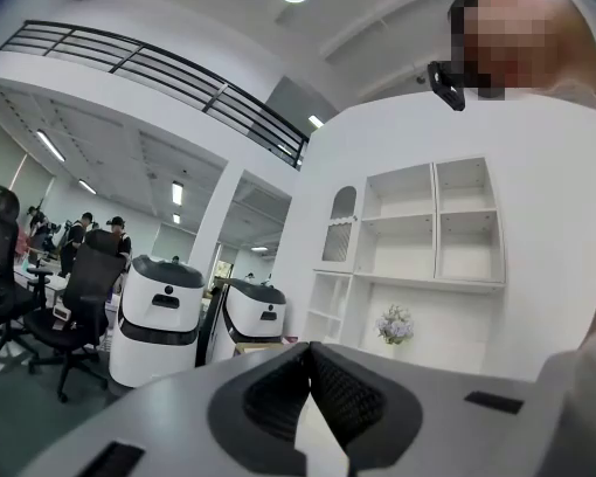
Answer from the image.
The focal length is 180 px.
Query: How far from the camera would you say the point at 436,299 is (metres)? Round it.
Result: 0.8 m
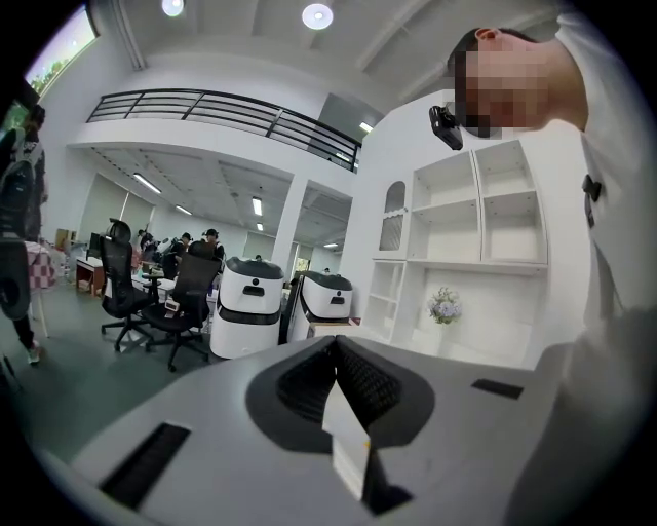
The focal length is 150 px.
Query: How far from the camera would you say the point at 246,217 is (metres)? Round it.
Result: 4.6 m
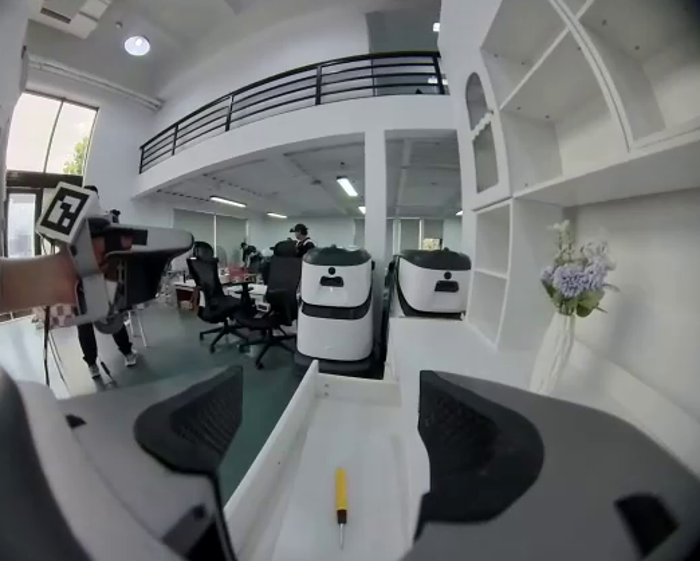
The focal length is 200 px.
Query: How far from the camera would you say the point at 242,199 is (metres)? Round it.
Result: 4.4 m
